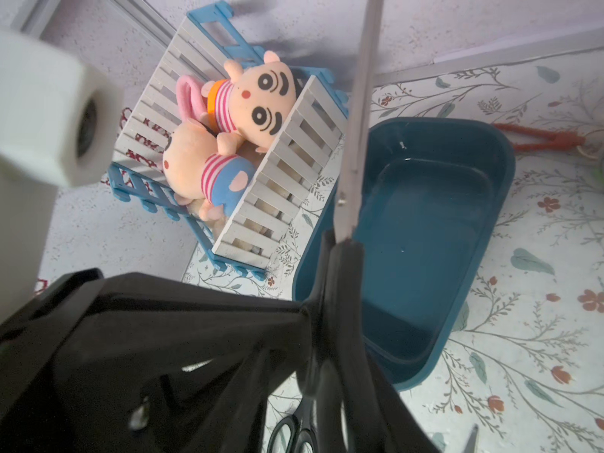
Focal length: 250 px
Question: Check if pixel column 324, row 116 is closer to camera than pixel column 477, row 221.
Answer: no

Question: By what amount is pixel column 219, row 256 deeper than pixel column 458, row 374? A rough figure will do. Reply in plain English.
Answer: Relative to the camera, pixel column 219, row 256 is deeper than pixel column 458, row 374 by 14 centimetres.

Question: Range to pixel column 419, row 341? A rough figure will do. Reply in plain English.
Answer: The distance between the lens and pixel column 419, row 341 is 26 centimetres.

